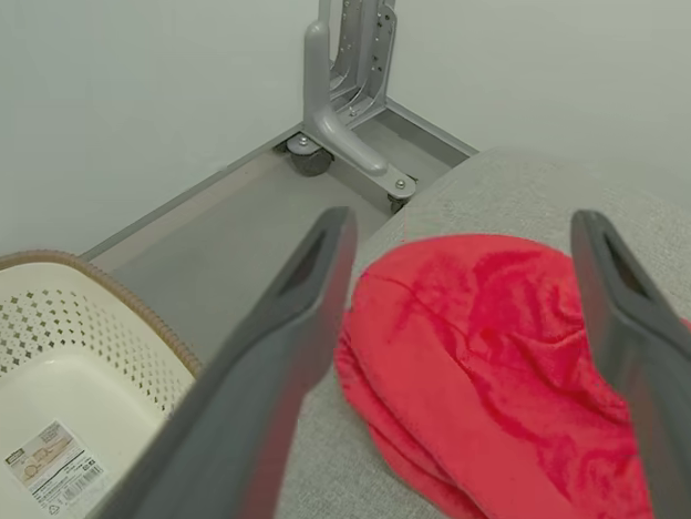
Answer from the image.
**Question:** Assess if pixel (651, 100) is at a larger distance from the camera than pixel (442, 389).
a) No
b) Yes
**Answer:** b

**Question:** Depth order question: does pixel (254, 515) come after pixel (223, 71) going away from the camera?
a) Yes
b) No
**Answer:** b

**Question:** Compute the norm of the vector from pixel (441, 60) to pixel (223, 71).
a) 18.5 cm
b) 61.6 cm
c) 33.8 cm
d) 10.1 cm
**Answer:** c

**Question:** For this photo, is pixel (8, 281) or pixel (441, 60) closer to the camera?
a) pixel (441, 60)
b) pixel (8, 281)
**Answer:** b

